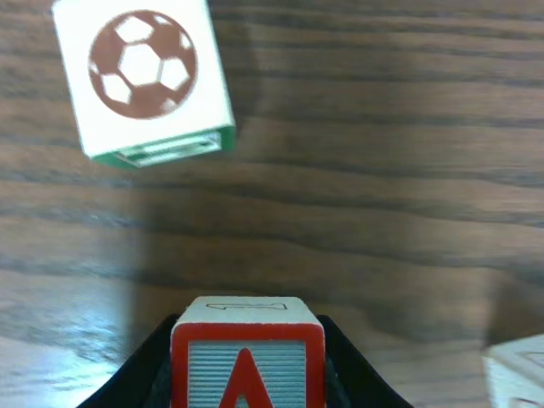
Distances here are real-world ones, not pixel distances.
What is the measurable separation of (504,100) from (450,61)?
0.064ft

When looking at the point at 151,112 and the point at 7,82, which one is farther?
the point at 7,82

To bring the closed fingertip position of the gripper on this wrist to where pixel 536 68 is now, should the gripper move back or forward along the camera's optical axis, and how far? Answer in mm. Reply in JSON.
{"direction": "forward", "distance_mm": 18}

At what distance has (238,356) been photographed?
7.1 centimetres

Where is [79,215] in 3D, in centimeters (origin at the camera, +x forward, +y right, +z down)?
(9.6, -5.2, 0.3)

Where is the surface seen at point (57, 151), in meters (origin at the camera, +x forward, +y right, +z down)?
(0.095, -0.058, -0.014)

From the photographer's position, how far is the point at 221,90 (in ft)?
0.233

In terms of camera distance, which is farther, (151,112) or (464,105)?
(464,105)

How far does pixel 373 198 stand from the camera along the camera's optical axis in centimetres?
10.6

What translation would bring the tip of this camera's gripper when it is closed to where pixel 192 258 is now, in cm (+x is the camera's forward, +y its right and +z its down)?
(0.4, -1.4, -1.9)

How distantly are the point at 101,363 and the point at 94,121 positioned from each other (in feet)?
0.217

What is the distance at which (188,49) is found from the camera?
0.230ft

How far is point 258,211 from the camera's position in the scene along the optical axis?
0.102m

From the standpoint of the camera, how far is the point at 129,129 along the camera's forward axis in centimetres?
6.9

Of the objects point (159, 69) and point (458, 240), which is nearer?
point (159, 69)

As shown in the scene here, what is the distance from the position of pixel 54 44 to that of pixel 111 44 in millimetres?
41

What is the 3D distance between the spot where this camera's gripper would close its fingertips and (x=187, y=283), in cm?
2.0

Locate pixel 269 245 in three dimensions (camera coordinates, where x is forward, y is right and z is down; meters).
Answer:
(0.102, -0.001, 0.011)

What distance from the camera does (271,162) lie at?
10.2cm

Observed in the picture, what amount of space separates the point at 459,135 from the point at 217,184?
0.071 meters

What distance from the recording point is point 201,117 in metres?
0.071

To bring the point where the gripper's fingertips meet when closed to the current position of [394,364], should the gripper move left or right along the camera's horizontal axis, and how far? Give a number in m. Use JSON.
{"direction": "right", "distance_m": 0.042}

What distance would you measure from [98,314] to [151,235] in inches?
1.01

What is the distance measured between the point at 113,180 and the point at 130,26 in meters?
0.043

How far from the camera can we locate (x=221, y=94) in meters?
0.071
